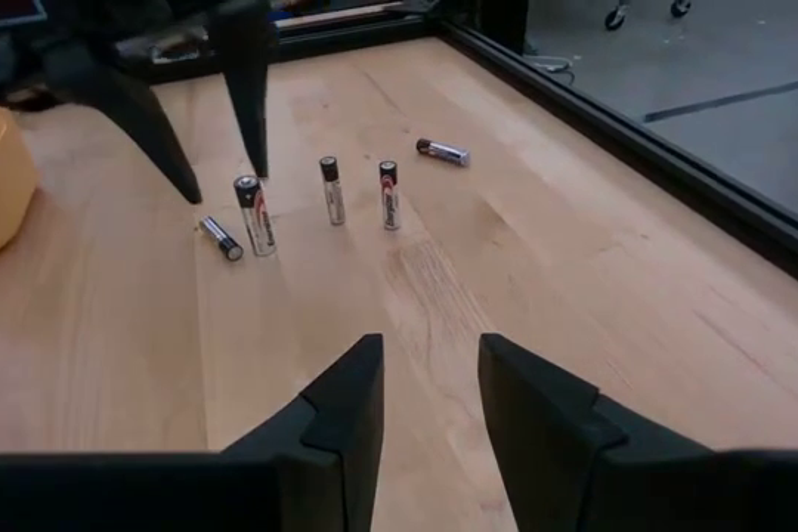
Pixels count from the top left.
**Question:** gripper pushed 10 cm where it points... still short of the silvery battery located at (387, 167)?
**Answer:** Yes.

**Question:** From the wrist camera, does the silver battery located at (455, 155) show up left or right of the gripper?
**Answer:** right

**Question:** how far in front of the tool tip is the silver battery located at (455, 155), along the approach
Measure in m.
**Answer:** 0.261

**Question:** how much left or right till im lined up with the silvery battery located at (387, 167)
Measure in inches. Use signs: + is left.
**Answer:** +0.4

